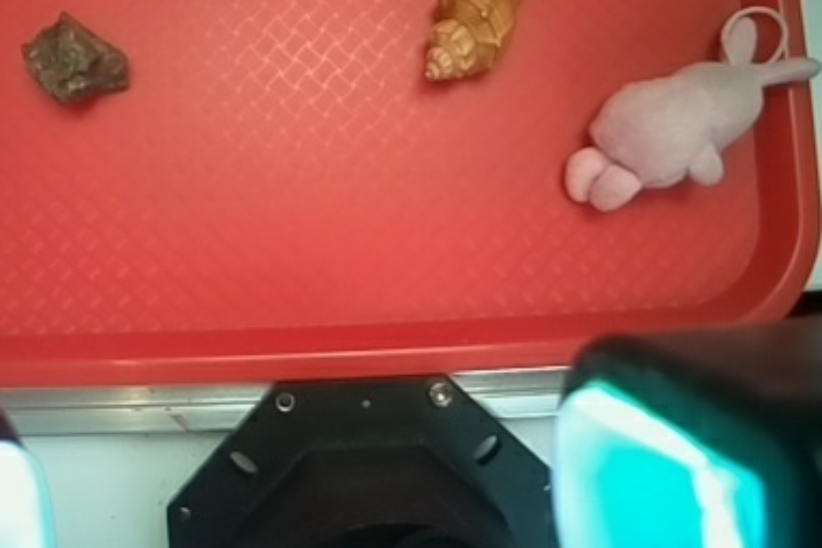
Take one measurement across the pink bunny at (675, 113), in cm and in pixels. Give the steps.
Physical size ≈ 4.1 cm
Endpoints: (641, 82), (722, 155)
Apparent size = √((722 − 641)² + (155 − 82)²) = 109 px
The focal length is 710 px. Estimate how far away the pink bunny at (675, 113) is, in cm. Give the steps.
Depth = focal length × physical size / apparent size = 710 × 4.1 / 109 = 26.7 cm
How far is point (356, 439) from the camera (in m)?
0.261
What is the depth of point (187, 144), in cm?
28.7
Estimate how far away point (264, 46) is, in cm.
29.0
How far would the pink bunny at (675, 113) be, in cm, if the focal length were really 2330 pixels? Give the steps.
Depth = focal length × physical size / apparent size = 2330 × 4.1 / 109 = 87.6 cm
